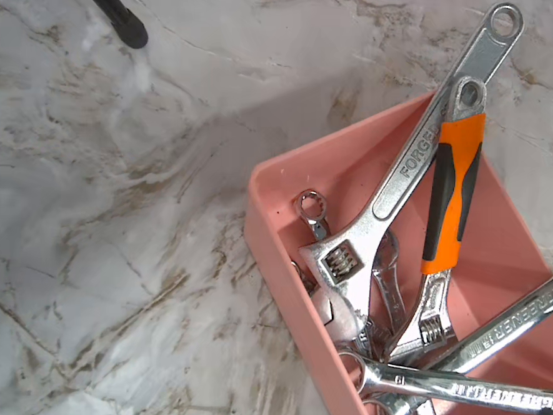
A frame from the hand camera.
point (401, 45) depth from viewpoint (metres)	0.376
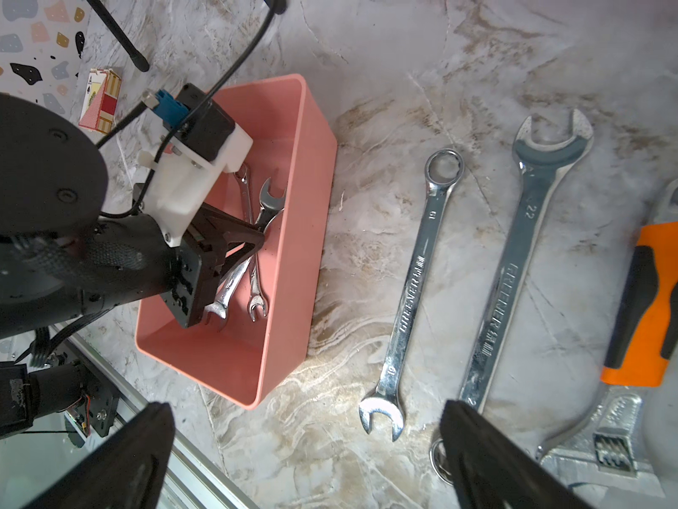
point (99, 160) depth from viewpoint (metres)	0.114
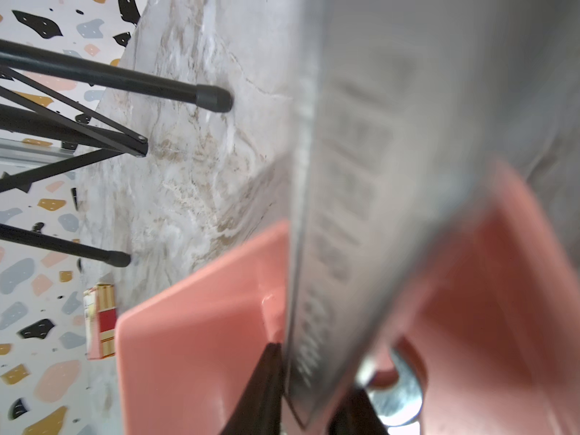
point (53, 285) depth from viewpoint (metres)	0.513
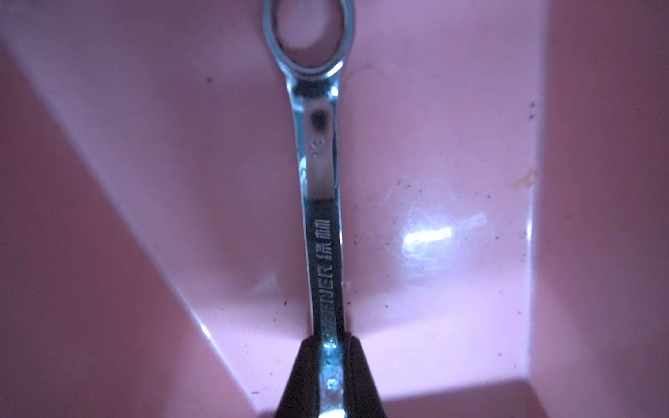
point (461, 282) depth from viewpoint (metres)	0.084
